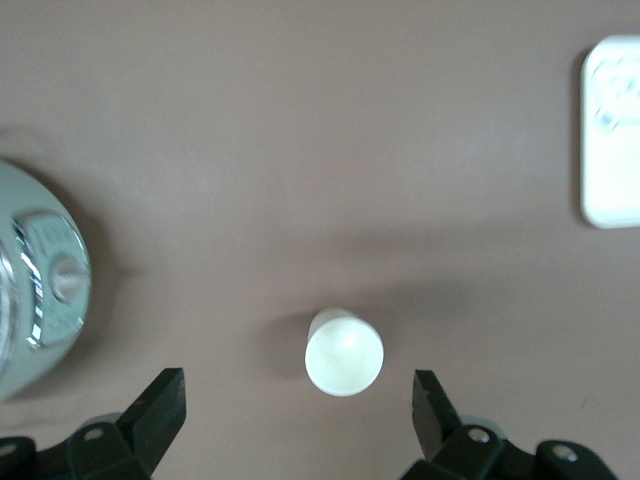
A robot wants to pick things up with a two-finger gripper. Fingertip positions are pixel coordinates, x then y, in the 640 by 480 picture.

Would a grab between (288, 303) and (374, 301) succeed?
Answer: No

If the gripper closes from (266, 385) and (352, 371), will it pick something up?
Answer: No

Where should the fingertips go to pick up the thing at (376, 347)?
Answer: [[300, 365], [378, 327]]

